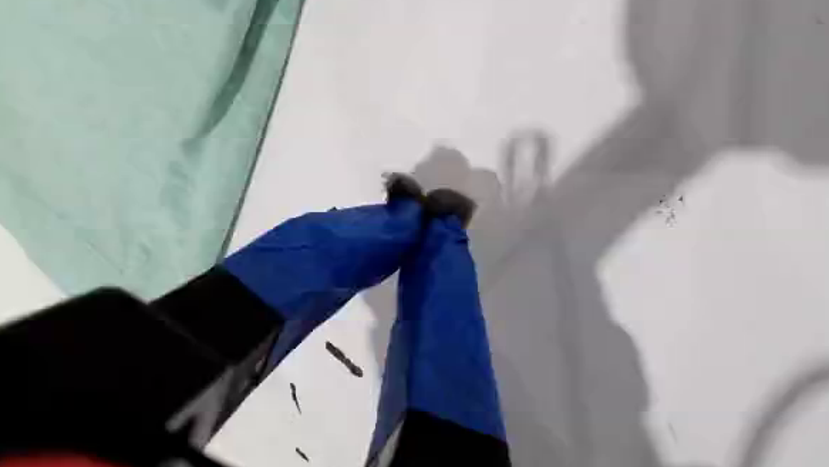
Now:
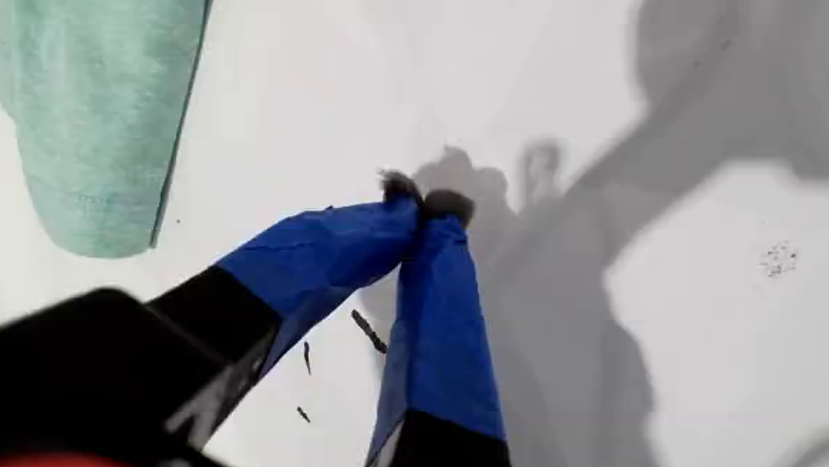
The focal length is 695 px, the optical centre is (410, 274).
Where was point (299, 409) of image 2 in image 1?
[297, 449]
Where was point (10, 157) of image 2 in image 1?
[17, 273]
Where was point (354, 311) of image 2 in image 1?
[329, 343]
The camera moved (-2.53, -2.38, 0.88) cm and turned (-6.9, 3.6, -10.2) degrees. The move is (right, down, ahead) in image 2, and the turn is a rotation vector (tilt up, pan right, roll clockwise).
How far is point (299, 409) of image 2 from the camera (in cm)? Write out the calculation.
Same point in image 1: (297, 449)
Lens distortion: small
With the camera's turn undone = (297, 449) rotated by (6.9, -3.6, 10.2) degrees = (233, 338)
Parallax in y = 338 − 409 = -71 px
Pixels from centre = 338 − 274 = 64 px
Depth = (focal length × move down − pixels from centre × move ahead) ÷ parallax = (695 × (-2.38) − 64 × 0.88) ÷ (-71) = (-1654.1 − 56.32) ÷ (-71) = -1710.42 ÷ (-71) = 24.1 cm
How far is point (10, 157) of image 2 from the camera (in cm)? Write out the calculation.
Same point in image 1: (17, 273)
Lens distortion: small
With the camera's turn undone = (17, 273) rotated by (6.9, -3.6, 10.2) degrees = (-34, 110)
Parallax in y = 110 − 157 = -47 px
Pixels from centre = 110 − 274 = -164 px
Depth = (focal length × move down − pixels from centre × move ahead) ÷ parallax = (695 × (-2.38) − (-164) × 0.88) ÷ (-47) = (-1654.1 − (-144.32)) ÷ (-47) = -1509.78 ÷ (-47) = 32.1 cm
